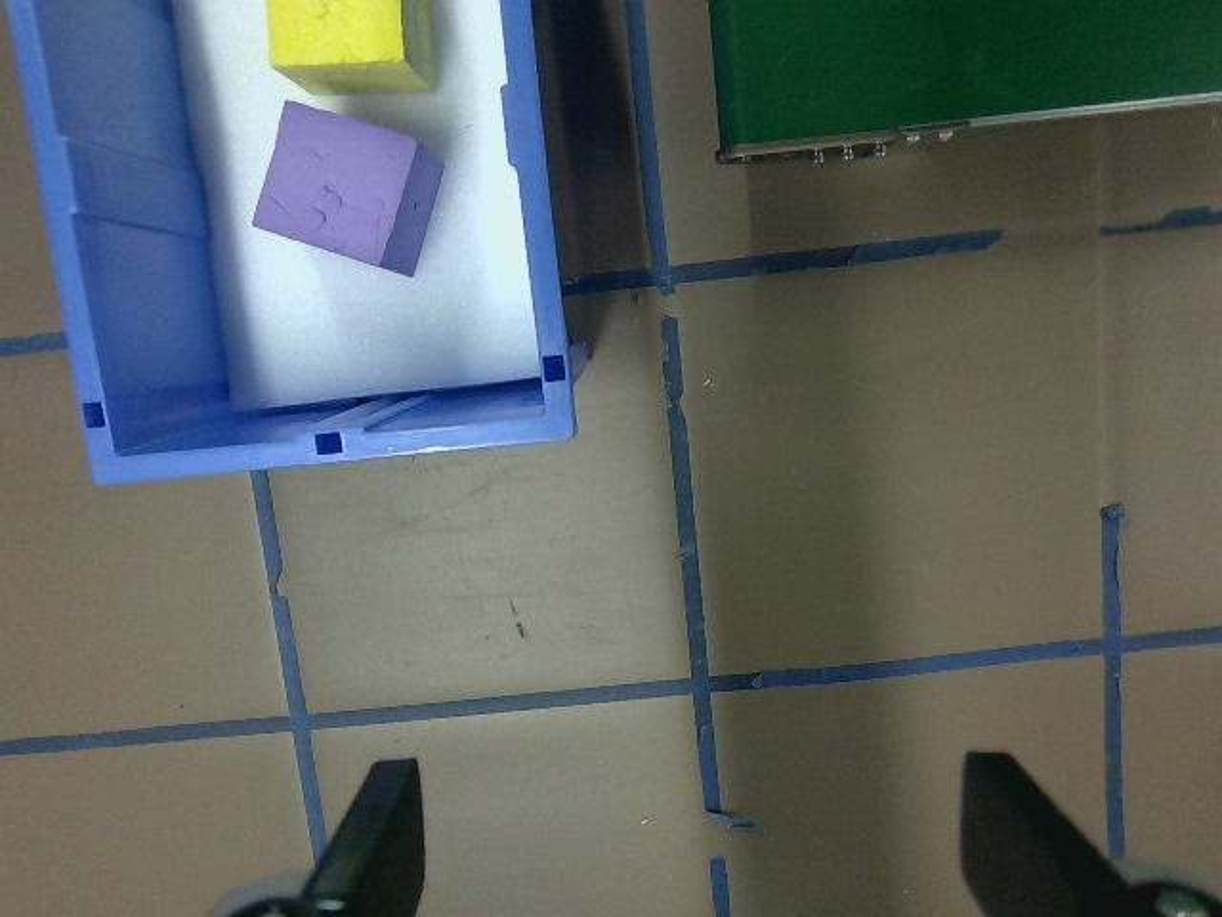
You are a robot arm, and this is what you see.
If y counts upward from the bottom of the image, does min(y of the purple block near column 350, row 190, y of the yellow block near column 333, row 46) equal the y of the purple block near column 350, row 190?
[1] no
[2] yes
[2]
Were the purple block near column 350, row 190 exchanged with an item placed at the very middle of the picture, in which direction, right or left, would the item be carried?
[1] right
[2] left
[2]
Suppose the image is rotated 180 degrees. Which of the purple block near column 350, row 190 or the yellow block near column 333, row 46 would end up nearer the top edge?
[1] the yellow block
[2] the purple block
[2]
